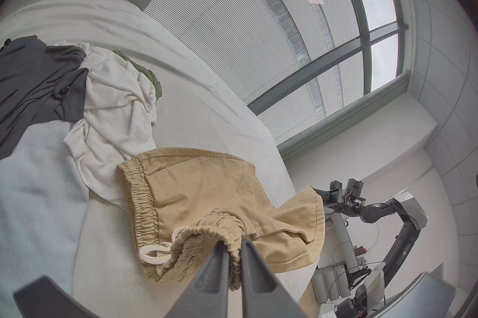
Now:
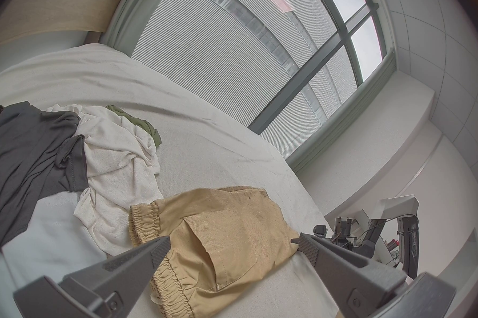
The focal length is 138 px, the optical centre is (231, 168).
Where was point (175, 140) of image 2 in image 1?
[175, 97]
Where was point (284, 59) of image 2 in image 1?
[298, 48]
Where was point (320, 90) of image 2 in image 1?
[326, 88]
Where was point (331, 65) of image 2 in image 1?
[343, 67]
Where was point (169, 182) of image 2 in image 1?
[164, 134]
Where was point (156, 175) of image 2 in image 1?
[152, 124]
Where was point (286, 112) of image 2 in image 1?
[288, 100]
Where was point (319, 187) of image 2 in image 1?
[303, 179]
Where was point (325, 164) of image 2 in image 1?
[313, 160]
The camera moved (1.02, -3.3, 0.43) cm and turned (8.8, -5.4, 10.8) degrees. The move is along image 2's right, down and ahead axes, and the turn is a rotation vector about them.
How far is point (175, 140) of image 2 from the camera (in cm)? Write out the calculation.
Same point in image 1: (175, 97)
Lens distortion: too large to triangulate
Estimated depth ≈ 38.8 cm
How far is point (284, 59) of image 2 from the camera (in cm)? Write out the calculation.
Same point in image 1: (298, 48)
Lens distortion: too large to triangulate
Estimated depth ≈ 106.4 cm
